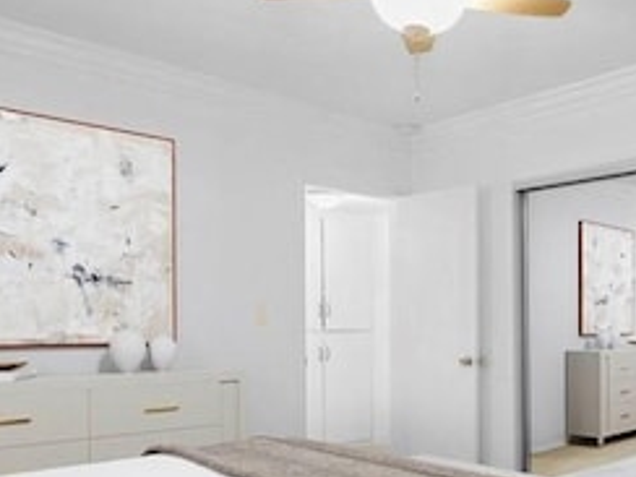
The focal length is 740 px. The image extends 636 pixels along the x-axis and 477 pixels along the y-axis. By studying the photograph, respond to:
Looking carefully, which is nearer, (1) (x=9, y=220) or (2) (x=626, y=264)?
(1) (x=9, y=220)

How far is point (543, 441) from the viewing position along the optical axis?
512 centimetres

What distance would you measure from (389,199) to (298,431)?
1750 millimetres

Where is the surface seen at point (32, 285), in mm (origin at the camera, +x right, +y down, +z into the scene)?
(-1271, 252, 3901)

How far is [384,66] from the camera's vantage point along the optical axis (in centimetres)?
417

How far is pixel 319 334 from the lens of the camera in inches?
236

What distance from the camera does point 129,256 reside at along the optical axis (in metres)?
4.15

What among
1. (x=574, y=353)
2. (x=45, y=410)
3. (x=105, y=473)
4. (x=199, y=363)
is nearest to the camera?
(x=105, y=473)

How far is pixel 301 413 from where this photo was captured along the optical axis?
181 inches

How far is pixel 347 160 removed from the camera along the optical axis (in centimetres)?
510

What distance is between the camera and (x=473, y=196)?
4.74 m

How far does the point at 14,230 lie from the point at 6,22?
0.93 meters

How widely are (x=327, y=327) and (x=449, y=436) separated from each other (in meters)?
1.56

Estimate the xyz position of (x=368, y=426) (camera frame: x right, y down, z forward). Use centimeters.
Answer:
(44, 156, 609)

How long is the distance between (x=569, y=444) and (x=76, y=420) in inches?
138

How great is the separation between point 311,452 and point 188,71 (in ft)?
8.46

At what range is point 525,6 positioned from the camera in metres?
2.56

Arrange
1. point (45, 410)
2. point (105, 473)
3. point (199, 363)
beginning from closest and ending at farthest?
1. point (105, 473)
2. point (45, 410)
3. point (199, 363)

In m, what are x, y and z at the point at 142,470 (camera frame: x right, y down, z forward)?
(-0.52, 0.73, 2.44)

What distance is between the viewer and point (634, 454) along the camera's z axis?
16.0 feet

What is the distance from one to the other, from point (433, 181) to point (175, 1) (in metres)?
2.29

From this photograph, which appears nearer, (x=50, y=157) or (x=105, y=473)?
(x=105, y=473)

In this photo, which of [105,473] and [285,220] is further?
[285,220]
